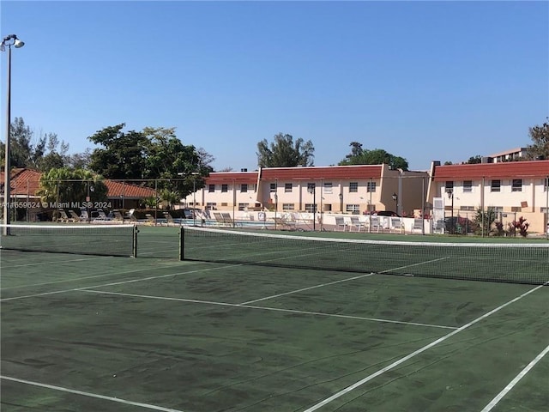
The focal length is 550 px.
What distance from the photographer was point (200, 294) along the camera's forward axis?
1110cm

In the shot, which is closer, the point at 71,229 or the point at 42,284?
the point at 42,284

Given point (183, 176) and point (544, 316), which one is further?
point (183, 176)

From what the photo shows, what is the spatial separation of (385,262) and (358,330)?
949 centimetres

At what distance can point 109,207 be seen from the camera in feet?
160

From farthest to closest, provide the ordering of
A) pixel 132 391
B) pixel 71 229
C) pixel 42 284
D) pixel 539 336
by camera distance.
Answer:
1. pixel 71 229
2. pixel 42 284
3. pixel 539 336
4. pixel 132 391

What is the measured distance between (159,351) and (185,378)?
1.14 meters

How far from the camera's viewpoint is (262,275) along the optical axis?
46.5 ft

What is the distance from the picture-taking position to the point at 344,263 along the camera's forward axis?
16891 mm

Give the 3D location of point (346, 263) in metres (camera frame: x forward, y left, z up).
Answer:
(16.89, -2.23, -1.78)

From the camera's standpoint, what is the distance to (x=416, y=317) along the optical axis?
9.14m

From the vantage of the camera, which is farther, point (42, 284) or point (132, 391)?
point (42, 284)

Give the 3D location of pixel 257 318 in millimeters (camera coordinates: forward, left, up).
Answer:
(8969, 273, -1828)

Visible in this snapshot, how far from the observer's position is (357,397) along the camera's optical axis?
17.2 feet

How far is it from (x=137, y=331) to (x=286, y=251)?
13571 mm

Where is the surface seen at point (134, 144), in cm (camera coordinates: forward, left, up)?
(6738, 1721, 753)

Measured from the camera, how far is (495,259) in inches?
749

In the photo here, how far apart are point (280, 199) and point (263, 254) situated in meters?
37.3

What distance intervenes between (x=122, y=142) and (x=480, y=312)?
204 feet

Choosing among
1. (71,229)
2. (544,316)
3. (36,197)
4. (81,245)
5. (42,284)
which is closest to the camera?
(544,316)

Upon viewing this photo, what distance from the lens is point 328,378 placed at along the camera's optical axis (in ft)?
19.1

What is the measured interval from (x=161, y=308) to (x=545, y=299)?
24.5 ft

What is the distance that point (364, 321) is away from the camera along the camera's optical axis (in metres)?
8.77
